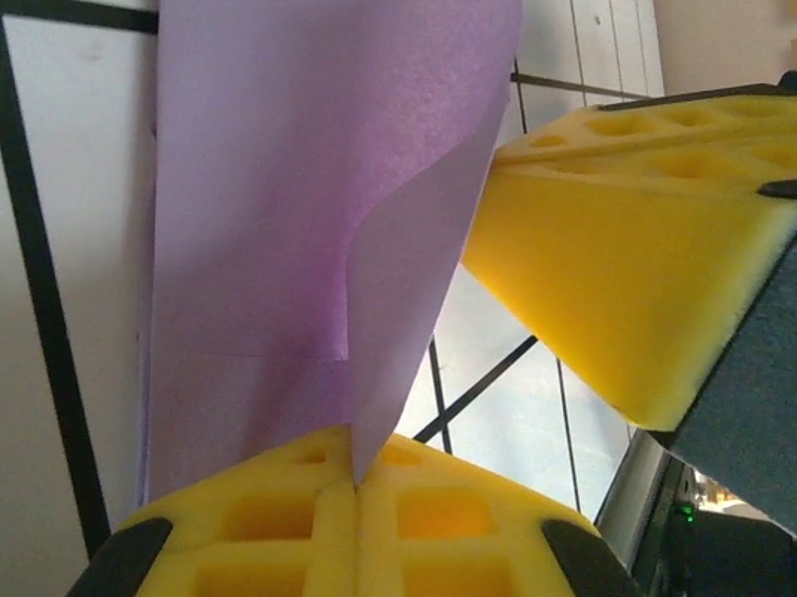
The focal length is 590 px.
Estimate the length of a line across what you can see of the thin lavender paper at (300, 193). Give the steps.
Actual span ≈ 5.1 cm
Edges: (156, 187), (475, 201)
Span in pixels = √((475 − 156)² + (201 − 187)²) = 319 px
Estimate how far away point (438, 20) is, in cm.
16.1
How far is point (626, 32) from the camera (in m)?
0.427
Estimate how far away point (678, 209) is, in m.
0.070
